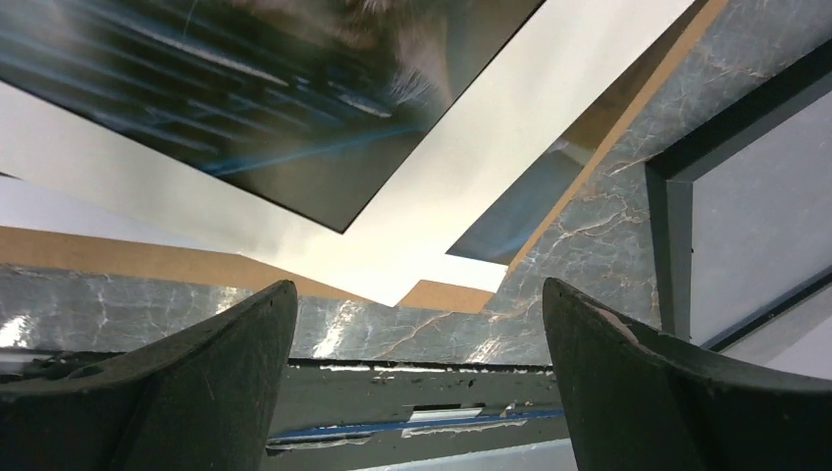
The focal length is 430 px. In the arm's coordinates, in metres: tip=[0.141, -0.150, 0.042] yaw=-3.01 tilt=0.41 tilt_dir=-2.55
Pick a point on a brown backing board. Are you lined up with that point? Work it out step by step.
Brown backing board: pixel (29, 247)
Where the gripper would land: (386, 231)
Gap right in the picture ≈ -0.110 m
Gap up in the picture ≈ 0.028 m (measured parallel to the ground, though from here the point appears below the landing spot)
Picture right, in the arm's axes = (cos(yaw), sin(yaw)) = (cos(-3.01), sin(-3.01)) = (-0.991, -0.131)
Picture up, in the arm's axes = (-sin(yaw), cos(yaw)) = (0.131, -0.991)
Move = gap right · picture right + gap up · picture up = -0.110 · (-0.991, -0.131) + 0.028 · (0.131, -0.991) = (0.113, -0.013) m
Goal = tip + move = (0.141, -0.150) + (0.113, -0.013) = (0.254, -0.163) m
Distance to move = √(0.113² + (-0.013)²) = 0.114 m
Lined up (within 0.02 m)? 0.114 ≥ 0.02, so no
